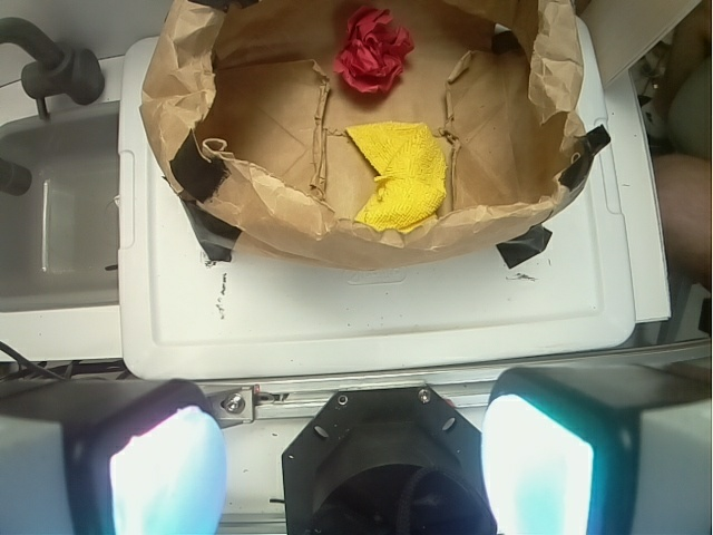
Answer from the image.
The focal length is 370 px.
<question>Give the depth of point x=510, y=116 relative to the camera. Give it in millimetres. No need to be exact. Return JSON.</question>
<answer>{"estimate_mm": 297}</answer>
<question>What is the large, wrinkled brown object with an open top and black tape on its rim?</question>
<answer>A paper bag</answer>
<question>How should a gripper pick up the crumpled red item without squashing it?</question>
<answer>Close the fingers gently around its sides and lift it slowly.</answer>
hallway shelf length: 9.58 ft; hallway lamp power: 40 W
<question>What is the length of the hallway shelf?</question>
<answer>9.58 ft</answer>
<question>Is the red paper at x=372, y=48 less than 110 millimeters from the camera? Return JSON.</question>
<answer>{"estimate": false}</answer>
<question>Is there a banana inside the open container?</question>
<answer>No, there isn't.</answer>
